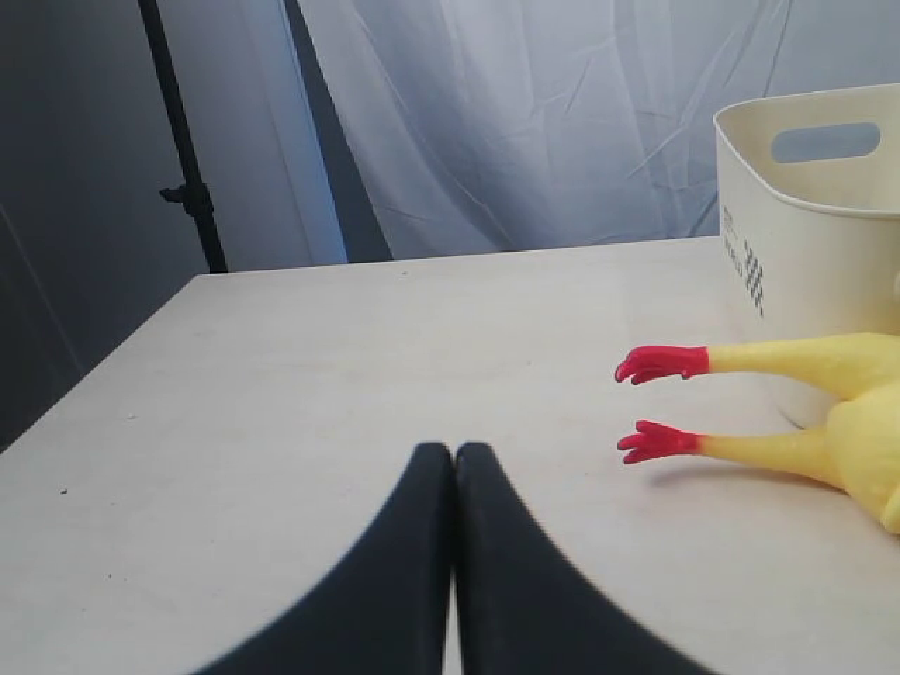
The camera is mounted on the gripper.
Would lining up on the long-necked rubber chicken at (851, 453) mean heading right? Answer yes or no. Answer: yes
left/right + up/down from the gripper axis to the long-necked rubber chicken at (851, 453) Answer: Move the gripper 0.182 meters right and 0.103 meters down.
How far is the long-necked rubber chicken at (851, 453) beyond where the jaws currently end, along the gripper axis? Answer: About 0.174 meters along the axis.
